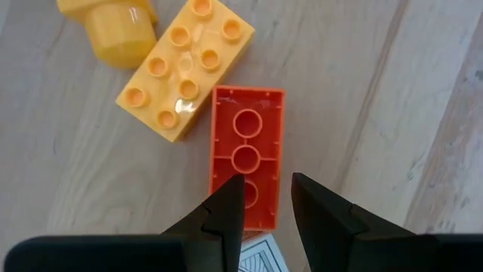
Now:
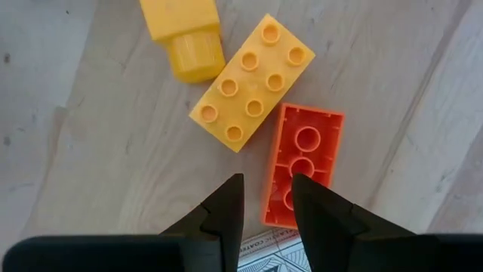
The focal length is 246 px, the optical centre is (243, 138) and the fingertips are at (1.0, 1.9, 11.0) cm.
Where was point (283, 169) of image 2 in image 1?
[224, 160]
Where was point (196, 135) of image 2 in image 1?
[134, 128]
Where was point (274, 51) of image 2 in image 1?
[207, 25]
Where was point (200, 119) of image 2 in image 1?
[126, 104]
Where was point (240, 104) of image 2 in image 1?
[171, 85]
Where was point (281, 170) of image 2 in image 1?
[222, 162]
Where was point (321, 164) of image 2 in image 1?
[269, 151]
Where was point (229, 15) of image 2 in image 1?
out of view
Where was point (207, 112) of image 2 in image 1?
[134, 95]
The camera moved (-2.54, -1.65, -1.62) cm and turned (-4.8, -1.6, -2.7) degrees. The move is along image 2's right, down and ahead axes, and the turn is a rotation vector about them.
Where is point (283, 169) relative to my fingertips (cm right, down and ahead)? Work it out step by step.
Match in image 1: (224, 160)
Lens distortion: small
Without the rotation = (224, 160) rotated by (4.8, 1.6, 2.7) degrees = (230, 139)
Parallax in x = 230 - 283 = -53 px
Pixels from centre = 230 - 243 = -13 px
Depth = (focal length * move right - pixels from centre * move ahead) / parallax = (246 * (-2.54) - (-13) * (-1.62)) / (-53) = (-624.84 - 21.06) / (-53) = -645.9 / (-53) = 12.2 cm
Right of the camera = (x - centre x) * depth / focal length = (283 - 243) * 12.2 / 246 = 2.0 cm
Down from the camera = (y - centre y) * depth / focal length = (169 - 138) * 12.2 / 246 = 1.5 cm
From the fingertips = (right, down, depth) - fingertips = (2.0, 1.5, 12.2) - (1.0, 1.9, 11.0) = (1.0, -0.4, 1.2) cm
Between the fingers? maybe
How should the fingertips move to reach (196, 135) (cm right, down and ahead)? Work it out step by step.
Match in image 1: (134, 128)
Lens distortion: small
Without the rotation = (134, 128) rotated by (4.8, 1.6, 2.7) degrees = (142, 103)
Parallax in x = 142 - 196 = -54 px
Pixels from centre = 142 - 243 = -101 px
Depth = (focal length * move right - pixels from centre * move ahead) / parallax = (246 * (-2.54) - (-101) * (-1.62)) / (-54) = (-624.84 - 163.62) / (-54) = -788.46 / (-54) = 14.6 cm
Right of the camera = (x - centre x) * depth / focal length = (196 - 243) * 14.6 / 246 = -2.8 cm
Down from the camera = (y - centre y) * depth / focal length = (135 - 138) * 14.6 / 246 = -0.2 cm
From the fingertips = (right, down, depth) - fingertips = (-2.8, -0.2, 14.6) - (1.0, 1.9, 11.0) = (-3.8, -2.1, 3.6) cm
Between the fingers? no
